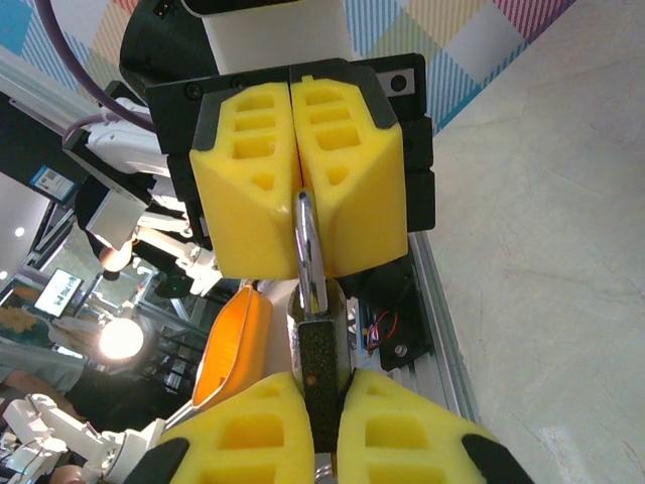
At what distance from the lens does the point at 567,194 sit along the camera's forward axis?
374 millimetres

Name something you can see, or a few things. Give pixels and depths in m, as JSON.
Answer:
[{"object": "lock", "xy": [320, 368], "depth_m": 0.076}]

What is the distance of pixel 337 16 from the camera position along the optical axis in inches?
5.50

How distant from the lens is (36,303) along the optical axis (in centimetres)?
309.7

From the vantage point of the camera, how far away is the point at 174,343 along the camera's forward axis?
3.348 metres

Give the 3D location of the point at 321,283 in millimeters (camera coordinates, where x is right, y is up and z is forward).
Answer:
(1, -8, 75)

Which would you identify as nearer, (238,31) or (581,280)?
(238,31)

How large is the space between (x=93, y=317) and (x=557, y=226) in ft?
12.028

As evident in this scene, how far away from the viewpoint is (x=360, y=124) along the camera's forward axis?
9.4 centimetres

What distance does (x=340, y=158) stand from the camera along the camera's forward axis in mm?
85

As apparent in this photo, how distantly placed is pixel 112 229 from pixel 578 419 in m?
1.014

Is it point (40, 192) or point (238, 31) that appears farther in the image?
point (40, 192)

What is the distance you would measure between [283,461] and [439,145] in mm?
625

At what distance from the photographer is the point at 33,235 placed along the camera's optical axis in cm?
359.7

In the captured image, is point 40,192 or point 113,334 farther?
point 113,334

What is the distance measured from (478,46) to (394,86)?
1.839ft

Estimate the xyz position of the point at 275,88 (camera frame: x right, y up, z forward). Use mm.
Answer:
(-12, 46, 117)

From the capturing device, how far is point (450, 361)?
1.259ft
